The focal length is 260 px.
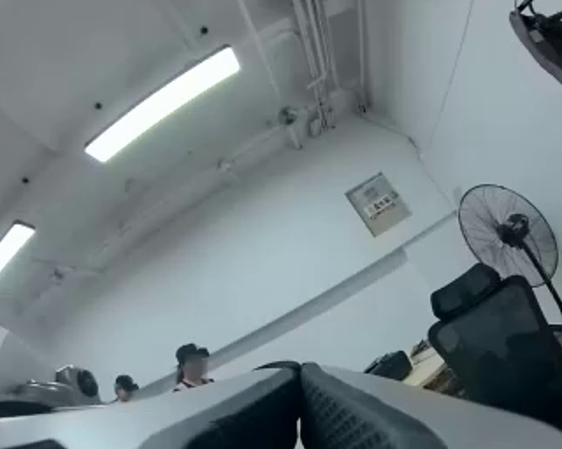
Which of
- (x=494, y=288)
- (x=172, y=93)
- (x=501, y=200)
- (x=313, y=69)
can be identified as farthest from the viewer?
(x=313, y=69)

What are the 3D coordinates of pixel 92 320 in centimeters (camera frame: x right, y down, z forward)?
(-283.3, 139.4, 339.7)

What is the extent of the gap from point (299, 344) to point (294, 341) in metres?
0.069

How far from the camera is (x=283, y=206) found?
10.364 ft

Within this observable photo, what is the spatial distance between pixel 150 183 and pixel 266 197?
1.474 metres

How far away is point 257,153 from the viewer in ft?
10.859

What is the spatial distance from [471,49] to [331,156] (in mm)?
1937

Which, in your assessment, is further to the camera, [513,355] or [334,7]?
[334,7]

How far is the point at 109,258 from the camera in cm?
355.1

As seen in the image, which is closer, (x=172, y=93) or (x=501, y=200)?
(x=501, y=200)

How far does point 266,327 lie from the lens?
282.2cm

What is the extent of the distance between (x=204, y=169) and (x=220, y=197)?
414mm

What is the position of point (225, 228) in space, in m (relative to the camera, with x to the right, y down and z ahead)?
(-0.687, 0.053, 3.269)

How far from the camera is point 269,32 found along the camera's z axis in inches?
87.72

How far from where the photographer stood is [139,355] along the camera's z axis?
119.67 inches

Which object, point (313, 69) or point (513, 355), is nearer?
point (513, 355)

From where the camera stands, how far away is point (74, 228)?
3.097 metres

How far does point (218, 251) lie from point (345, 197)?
1645 mm

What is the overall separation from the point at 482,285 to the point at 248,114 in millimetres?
2814

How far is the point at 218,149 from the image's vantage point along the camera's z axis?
10.582 ft

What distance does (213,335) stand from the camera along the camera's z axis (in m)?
2.925

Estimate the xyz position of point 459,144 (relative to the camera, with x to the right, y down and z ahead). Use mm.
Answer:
(1670, -773, 2163)

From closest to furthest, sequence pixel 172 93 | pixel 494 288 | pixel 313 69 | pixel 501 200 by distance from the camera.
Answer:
pixel 494 288 → pixel 501 200 → pixel 172 93 → pixel 313 69
